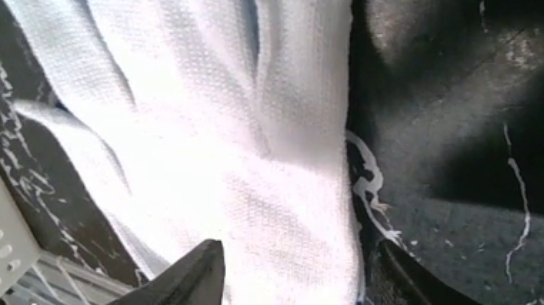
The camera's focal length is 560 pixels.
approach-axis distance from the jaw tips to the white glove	1.6 inches
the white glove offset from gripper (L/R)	left by 1.1 inches
